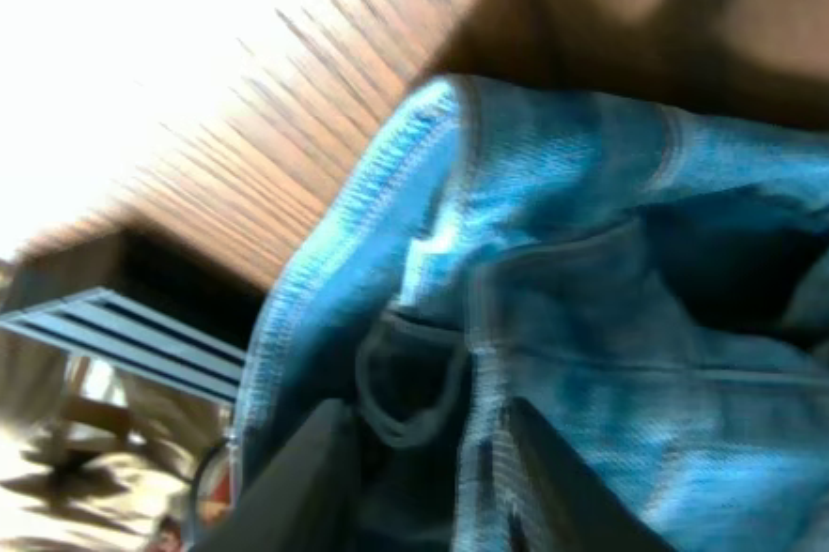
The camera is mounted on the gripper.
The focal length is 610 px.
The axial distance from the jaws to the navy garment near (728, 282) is 0.050 m.
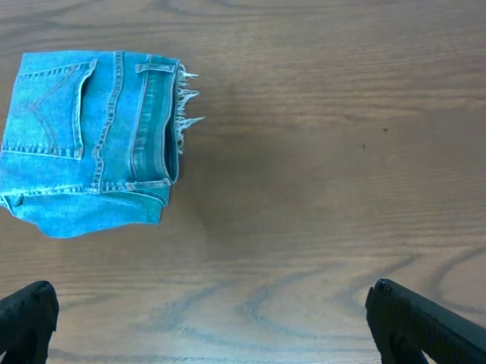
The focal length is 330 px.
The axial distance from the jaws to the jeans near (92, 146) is 0.300 m.
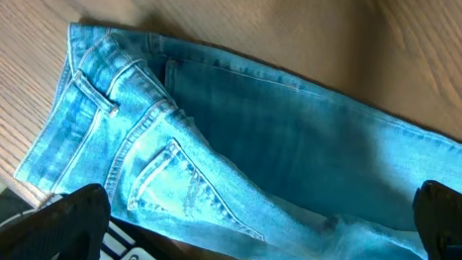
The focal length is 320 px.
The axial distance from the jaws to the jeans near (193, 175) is 0.151 m.
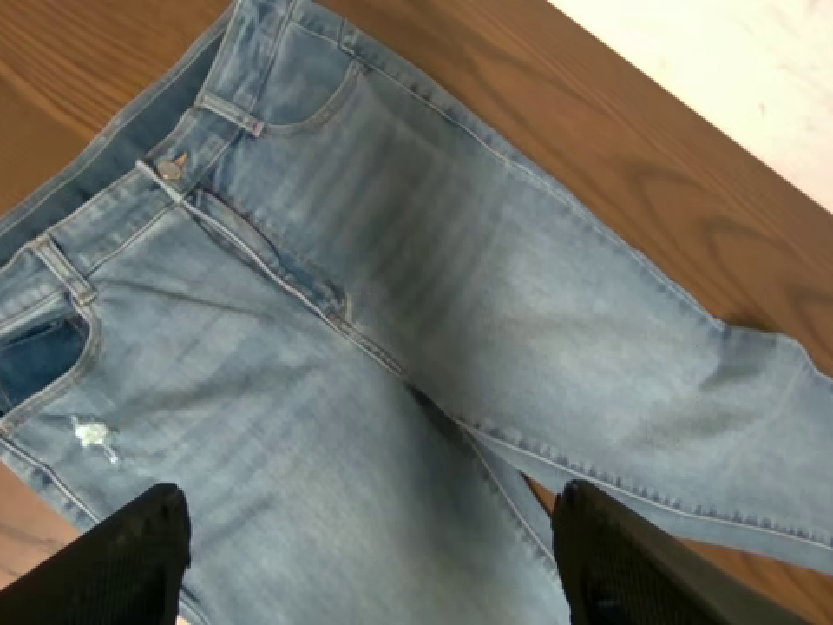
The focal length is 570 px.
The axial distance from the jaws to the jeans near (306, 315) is 0.305 m.
